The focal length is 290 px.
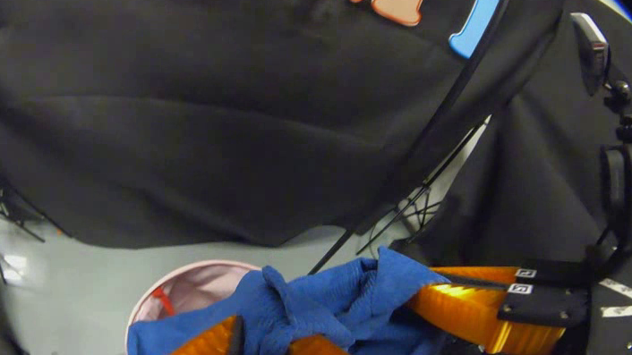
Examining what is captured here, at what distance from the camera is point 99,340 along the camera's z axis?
583mm

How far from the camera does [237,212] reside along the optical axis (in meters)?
0.79

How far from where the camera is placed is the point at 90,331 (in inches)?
23.20

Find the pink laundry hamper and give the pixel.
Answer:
(193, 279)

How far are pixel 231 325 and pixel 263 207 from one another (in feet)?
2.27

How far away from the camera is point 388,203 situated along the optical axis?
824 mm

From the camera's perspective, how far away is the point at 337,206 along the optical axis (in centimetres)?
82.3

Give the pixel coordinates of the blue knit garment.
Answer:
(319, 311)

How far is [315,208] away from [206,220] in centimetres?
32.4

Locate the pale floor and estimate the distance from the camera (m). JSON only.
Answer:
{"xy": [77, 292], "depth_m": 0.657}

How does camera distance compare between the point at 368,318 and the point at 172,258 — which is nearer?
the point at 368,318

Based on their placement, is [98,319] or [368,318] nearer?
[368,318]

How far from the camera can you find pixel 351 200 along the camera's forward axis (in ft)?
2.69

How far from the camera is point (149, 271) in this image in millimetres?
817

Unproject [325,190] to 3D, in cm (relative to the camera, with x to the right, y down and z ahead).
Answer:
(2.6, 4.1, 78.4)

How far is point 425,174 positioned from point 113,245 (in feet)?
3.55

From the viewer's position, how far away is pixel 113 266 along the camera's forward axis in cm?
77.7

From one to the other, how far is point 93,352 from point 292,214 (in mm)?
866

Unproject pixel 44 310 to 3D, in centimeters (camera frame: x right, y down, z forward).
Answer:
(-93.2, 52.5, 54.8)
